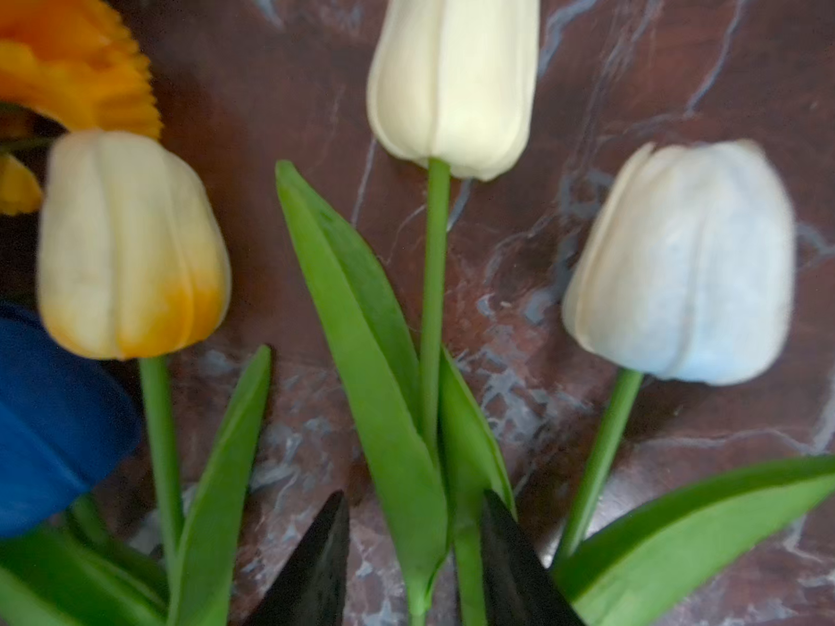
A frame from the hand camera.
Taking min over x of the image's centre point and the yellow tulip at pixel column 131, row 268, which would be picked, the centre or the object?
The object
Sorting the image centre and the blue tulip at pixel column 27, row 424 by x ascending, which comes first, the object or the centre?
The object
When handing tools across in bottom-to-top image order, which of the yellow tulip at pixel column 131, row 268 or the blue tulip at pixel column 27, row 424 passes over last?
The yellow tulip
